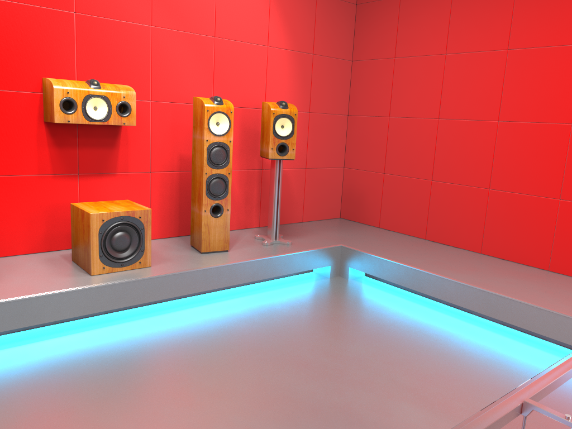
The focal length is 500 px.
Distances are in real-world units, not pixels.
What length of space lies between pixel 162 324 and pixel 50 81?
5.08 ft

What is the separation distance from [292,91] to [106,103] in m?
1.71

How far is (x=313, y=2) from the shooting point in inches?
166

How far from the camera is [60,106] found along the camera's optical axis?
2877 mm

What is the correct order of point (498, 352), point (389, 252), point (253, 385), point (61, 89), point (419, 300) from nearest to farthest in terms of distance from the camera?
point (253, 385), point (498, 352), point (61, 89), point (419, 300), point (389, 252)

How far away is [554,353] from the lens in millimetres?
2713

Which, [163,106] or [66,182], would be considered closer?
[66,182]

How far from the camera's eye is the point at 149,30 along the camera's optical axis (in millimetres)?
3369

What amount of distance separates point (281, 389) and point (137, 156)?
6.63 ft

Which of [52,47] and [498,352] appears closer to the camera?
[498,352]

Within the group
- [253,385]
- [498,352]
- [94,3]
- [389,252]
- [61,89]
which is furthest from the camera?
[389,252]

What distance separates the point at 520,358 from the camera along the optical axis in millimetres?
2629

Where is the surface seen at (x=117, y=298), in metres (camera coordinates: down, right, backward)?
(0.46, -0.93, -2.72)

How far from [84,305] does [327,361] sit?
1303mm

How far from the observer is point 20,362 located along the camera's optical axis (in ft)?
7.55

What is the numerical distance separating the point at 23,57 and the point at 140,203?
3.82 feet

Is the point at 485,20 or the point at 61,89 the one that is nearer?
the point at 61,89

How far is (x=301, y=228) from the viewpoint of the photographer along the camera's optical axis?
4328 millimetres

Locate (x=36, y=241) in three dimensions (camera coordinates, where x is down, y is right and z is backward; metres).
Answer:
(0.17, -1.58, -3.15)

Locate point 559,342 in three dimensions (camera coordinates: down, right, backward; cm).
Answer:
(73, 156, -282)

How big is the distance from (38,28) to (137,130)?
2.75 feet

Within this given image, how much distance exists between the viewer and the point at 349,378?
2.32 metres

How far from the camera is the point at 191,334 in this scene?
2.69 metres
